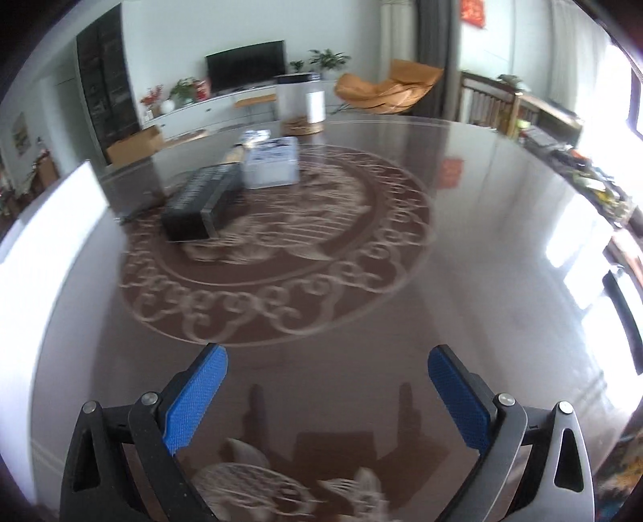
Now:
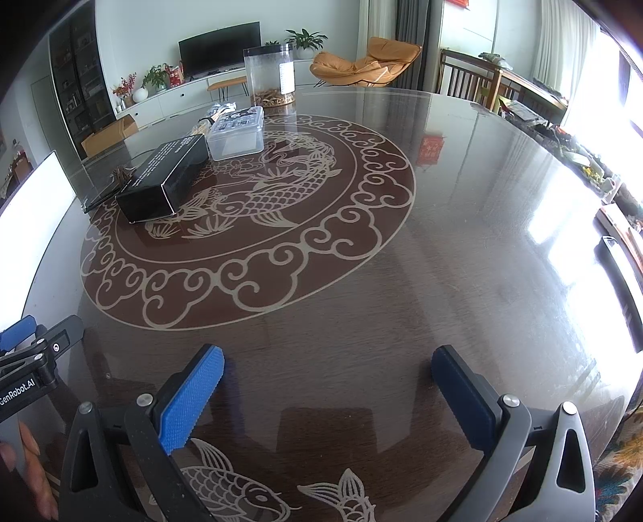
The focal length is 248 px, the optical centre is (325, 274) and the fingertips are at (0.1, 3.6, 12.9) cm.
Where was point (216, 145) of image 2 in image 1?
[252, 175]
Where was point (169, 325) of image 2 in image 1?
[211, 340]
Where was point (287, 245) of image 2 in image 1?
[320, 276]
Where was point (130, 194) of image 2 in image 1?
[172, 217]
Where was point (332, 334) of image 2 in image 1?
[360, 356]
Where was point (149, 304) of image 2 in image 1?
[191, 320]
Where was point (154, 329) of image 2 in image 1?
[196, 342]
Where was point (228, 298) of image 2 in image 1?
[268, 320]
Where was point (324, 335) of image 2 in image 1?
[353, 356]
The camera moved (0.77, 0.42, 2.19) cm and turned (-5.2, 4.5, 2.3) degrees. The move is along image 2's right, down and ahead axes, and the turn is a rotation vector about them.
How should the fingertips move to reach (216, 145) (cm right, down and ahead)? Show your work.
Match in image 1: (252, 175)
Lens distortion: too large to triangulate
Depth by eye ≈ 23.1 cm
Right of the camera ≈ -12.2 cm
Down from the camera ≈ -14.5 cm
From the fingertips = (right, down, depth) − fingertips = (-12.2, -14.5, 23.1) − (0.1, 3.6, 12.9) = (-12.3, -18.1, 10.2) cm
Between the fingers? no
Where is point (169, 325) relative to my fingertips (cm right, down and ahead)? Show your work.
Match in image 1: (211, 340)
Lens distortion: too large to triangulate
Depth by eye ≈ 13.1 cm
Right of the camera ≈ -9.8 cm
Down from the camera ≈ 3.2 cm
From the fingertips = (right, down, depth) − fingertips = (-9.8, 3.2, 13.1) − (0.1, 3.6, 12.9) = (-9.9, -0.4, 0.2) cm
Between the fingers? no
